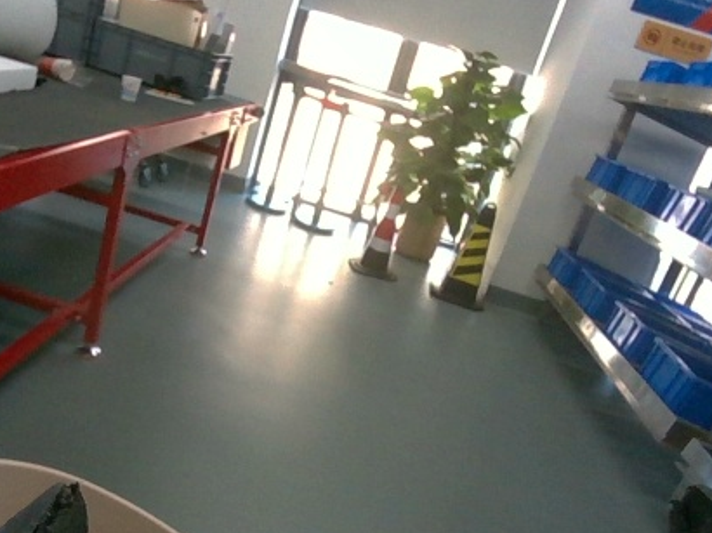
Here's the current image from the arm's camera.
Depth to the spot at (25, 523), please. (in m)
0.084m
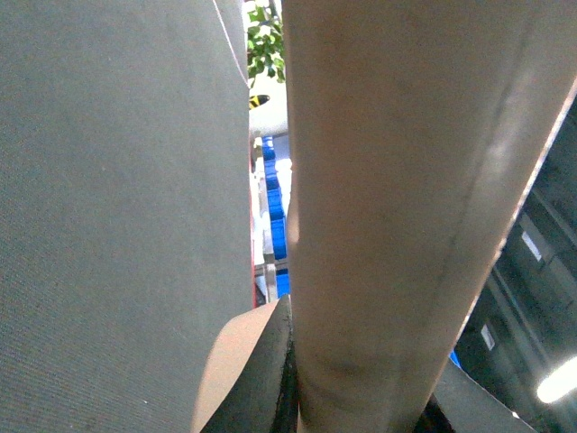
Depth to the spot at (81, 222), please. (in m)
0.305m
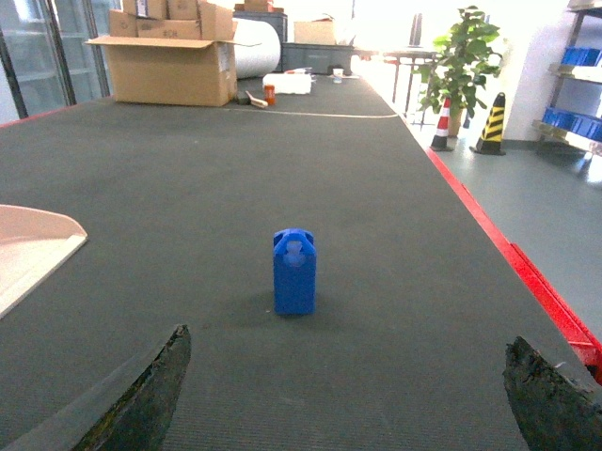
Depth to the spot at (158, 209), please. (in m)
0.657m
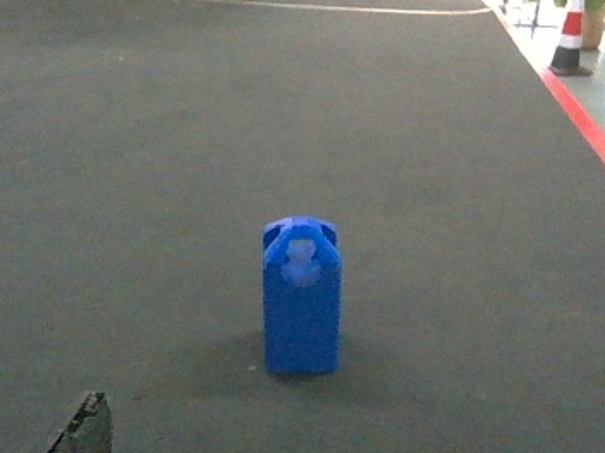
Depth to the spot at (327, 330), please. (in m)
0.403m
